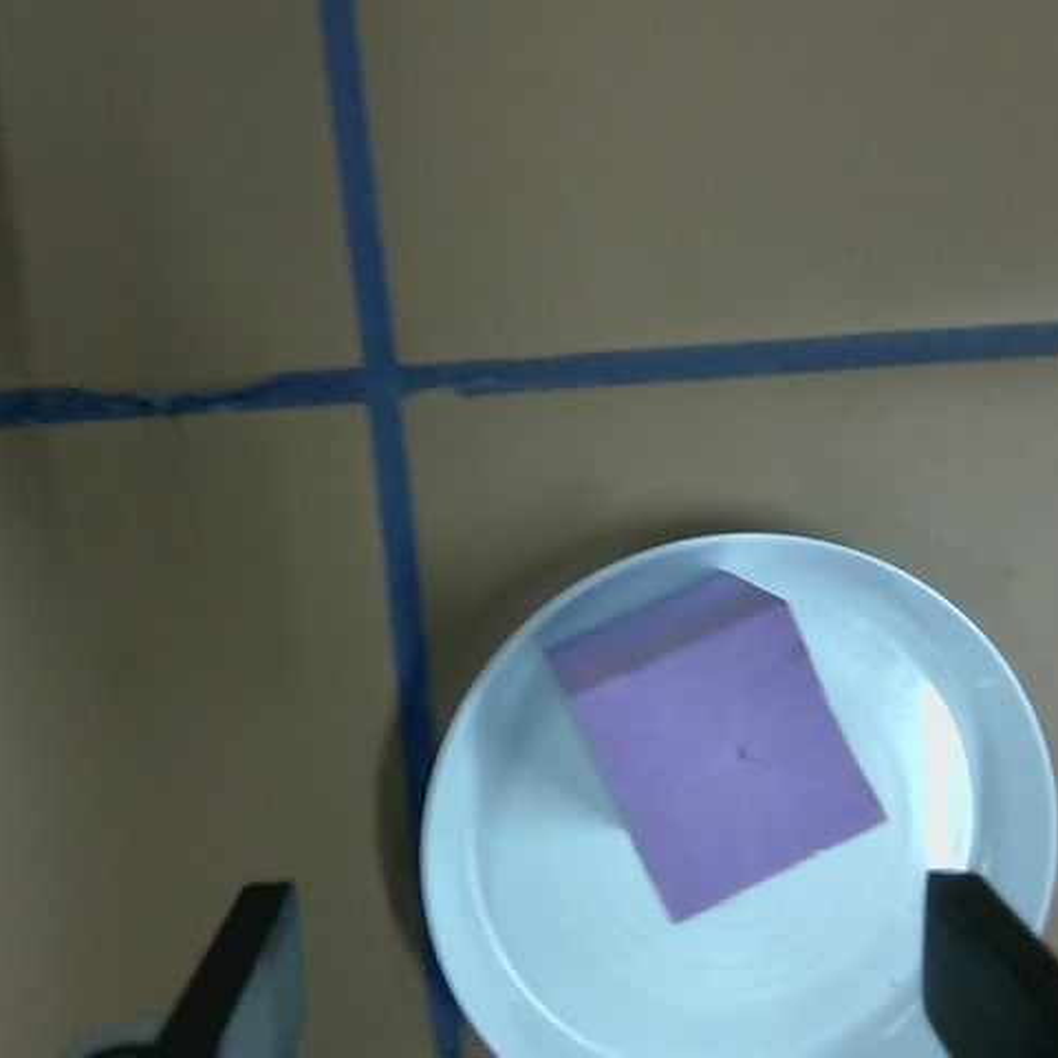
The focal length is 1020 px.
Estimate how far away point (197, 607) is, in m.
0.294
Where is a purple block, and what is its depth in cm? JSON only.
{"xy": [715, 739], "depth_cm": 26.4}
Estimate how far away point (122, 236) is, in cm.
27.9
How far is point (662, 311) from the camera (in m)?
0.292
